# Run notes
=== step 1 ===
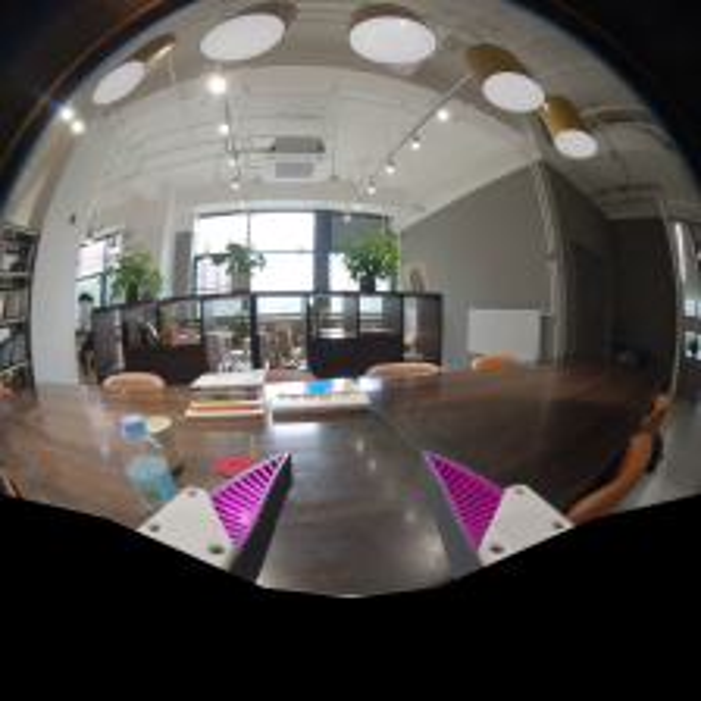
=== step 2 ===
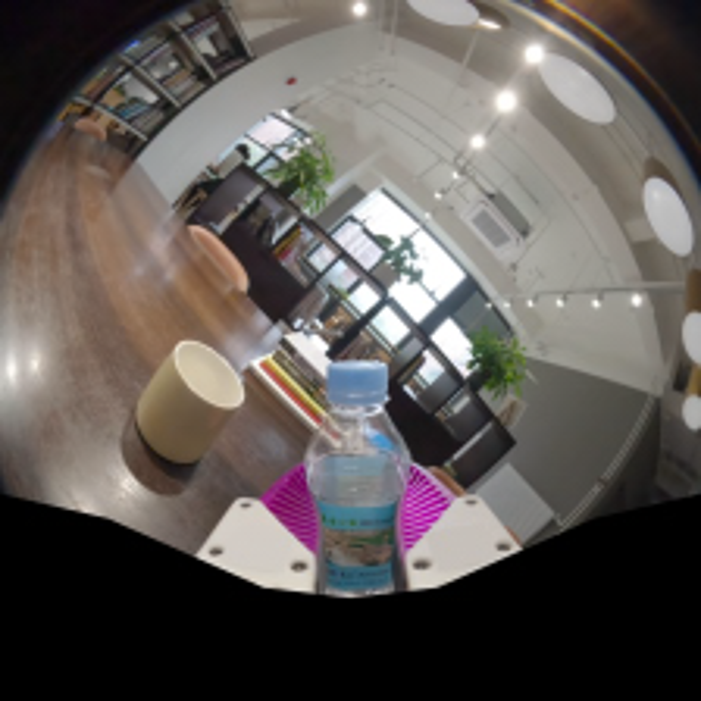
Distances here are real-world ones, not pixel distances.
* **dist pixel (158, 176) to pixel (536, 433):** 19.8ft
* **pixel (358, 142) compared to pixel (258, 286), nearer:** pixel (258, 286)
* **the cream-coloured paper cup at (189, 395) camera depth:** 0.6ft
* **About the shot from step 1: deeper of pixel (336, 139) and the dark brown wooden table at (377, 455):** pixel (336, 139)
